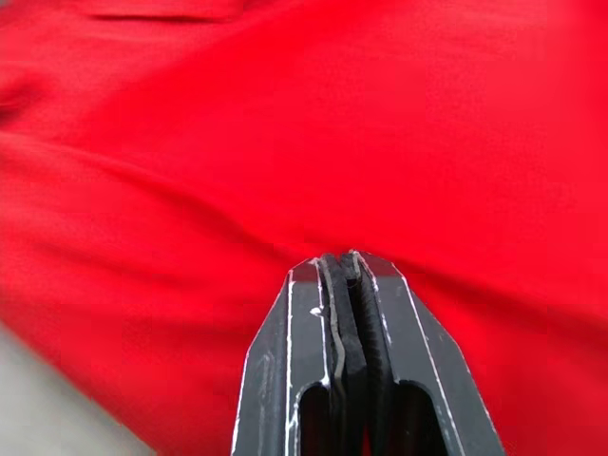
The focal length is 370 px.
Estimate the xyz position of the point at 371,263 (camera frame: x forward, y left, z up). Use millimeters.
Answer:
(84, -16, -8)

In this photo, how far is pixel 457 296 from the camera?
0.100 meters

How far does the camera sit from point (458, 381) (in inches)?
2.26

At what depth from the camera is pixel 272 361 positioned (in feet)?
0.199

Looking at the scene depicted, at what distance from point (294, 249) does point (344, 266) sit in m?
0.026

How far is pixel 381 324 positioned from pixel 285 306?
0.018 metres

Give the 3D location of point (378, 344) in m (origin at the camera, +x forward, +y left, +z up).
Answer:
(0.063, -0.013, -0.020)

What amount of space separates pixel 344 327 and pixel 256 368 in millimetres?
17

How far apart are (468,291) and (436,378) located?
4.9 centimetres

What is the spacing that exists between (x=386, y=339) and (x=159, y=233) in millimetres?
87

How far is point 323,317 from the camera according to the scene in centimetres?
6.7

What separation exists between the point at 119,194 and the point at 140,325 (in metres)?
0.050

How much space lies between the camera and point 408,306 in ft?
0.228

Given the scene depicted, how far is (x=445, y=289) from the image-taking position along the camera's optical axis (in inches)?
4.00

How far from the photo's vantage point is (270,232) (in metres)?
0.114

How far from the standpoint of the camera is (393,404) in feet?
0.191

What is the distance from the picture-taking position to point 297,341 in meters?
0.062

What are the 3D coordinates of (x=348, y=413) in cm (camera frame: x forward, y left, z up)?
(6.1, -0.7, -3.1)
